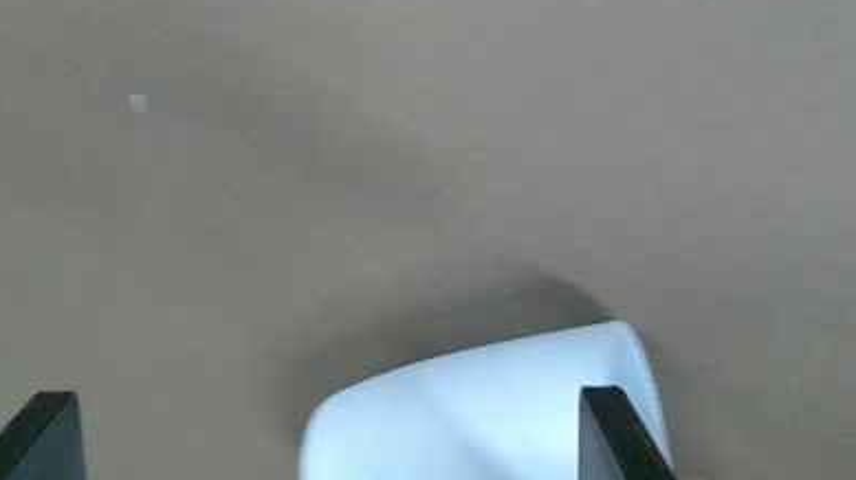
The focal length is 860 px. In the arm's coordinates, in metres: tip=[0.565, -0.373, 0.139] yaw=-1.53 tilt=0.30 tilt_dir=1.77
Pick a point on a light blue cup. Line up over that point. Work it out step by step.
Light blue cup: at (456, 478)
Going straight down, the gripper lands at: (479, 242)
Offset right in the picture ≈ -0.004 m
Offset up in the picture ≈ -0.077 m
Picture right, in the arm's axes = (cos(yaw), sin(yaw)) = (cos(-1.53), sin(-1.53)) = (0.041, -0.999)
Picture up, in the arm's axes = (-sin(yaw), cos(yaw)) = (0.999, 0.041)
Move = offset right * picture right + offset up * picture up = -0.004 * (0.041, -0.999) + (-0.077) * (0.999, 0.041) = (-0.077, 0.001) m
New position = tip + move = (0.565, -0.373) + (-0.077, 0.001) = (0.488, -0.372) m
Length of the move = sqrt((-0.077)^2 + 0.001^2) = 0.077 m
Already lined up (within 0.02 m)? 0.077 >= 0.02, so no
